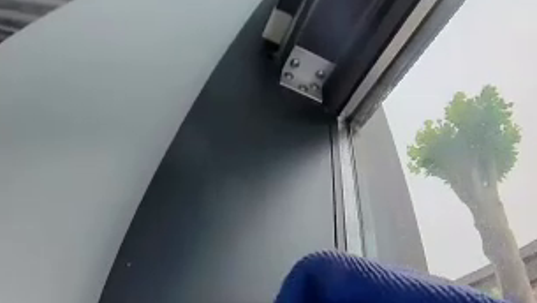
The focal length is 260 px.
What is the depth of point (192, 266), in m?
0.120
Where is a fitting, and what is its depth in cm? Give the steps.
Location: (303, 74)
Edges: (298, 92), (316, 53)
Apparent size = √((316 - 298)² + (92 - 53)²) = 43 px
Real size ≈ 4.0 cm
Distance = focal length × real size / apparent size = 260 × 4.0 / 43 = 24.2 cm
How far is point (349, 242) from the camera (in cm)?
16.4
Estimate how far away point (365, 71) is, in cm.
21.3
